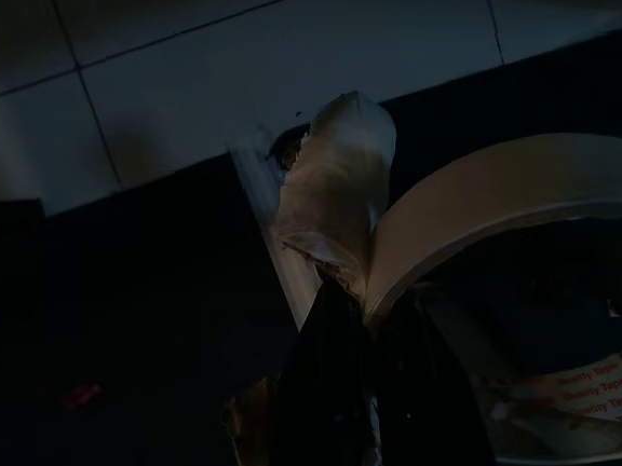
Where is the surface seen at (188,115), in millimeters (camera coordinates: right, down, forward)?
(-173, -166, 618)

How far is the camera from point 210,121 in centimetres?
61.9

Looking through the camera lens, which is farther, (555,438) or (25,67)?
(25,67)

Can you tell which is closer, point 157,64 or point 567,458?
point 567,458

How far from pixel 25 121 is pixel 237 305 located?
1.300 ft

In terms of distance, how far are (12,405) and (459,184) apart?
79.5cm

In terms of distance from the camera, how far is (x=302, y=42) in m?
0.608

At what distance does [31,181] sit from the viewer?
628 millimetres

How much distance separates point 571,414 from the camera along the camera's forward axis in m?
0.123

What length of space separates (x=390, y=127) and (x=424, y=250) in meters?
0.069

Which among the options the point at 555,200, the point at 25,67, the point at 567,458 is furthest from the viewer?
the point at 25,67

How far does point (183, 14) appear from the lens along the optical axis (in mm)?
600

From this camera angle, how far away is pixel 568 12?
60.8cm

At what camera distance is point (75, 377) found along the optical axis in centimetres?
66.1

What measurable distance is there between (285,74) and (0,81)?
0.397m

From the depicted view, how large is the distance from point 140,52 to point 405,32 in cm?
37.1

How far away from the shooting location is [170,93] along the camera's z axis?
0.613 metres

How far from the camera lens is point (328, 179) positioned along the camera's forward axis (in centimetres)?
10.7

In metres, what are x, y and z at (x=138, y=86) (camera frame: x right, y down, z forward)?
(-0.241, -0.205, 0.611)

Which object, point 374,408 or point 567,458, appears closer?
point 374,408

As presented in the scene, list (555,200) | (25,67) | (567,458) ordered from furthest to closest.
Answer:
(25,67) → (567,458) → (555,200)

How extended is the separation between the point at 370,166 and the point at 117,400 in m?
0.682

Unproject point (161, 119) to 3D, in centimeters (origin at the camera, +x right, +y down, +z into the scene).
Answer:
(-21.1, -16.1, 61.8)
